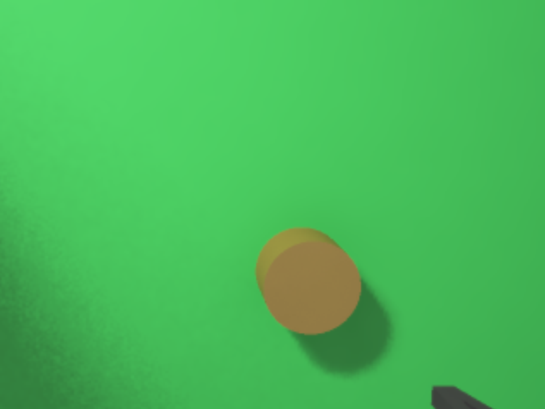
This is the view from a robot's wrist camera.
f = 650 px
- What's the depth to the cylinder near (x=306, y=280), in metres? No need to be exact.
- 0.24 metres
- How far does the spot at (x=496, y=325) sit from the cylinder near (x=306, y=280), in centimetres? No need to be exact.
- 9 centimetres
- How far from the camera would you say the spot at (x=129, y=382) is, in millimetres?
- 257 millimetres
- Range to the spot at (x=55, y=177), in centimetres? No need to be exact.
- 24 centimetres
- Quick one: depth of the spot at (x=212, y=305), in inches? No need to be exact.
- 10 inches
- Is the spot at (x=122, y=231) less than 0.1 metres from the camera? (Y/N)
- N
